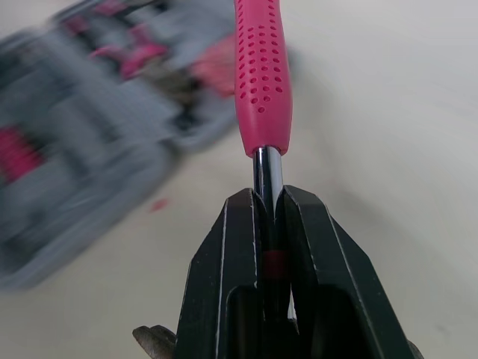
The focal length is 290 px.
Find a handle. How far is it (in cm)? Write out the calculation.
Position in the image: (263, 75)
Edges: (235, 79), (288, 75)
Span in the image = sqrt((288 - 235)^2 + (79 - 75)^2) = 53 px
True span ≈ 2.0 cm
Distance from the camera = focal length * true span / span in the image = 290 * 2.0 / 53 = 10.9 cm
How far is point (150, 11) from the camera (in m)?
0.270
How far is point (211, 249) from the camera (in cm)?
6.4
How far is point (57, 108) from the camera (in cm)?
22.2
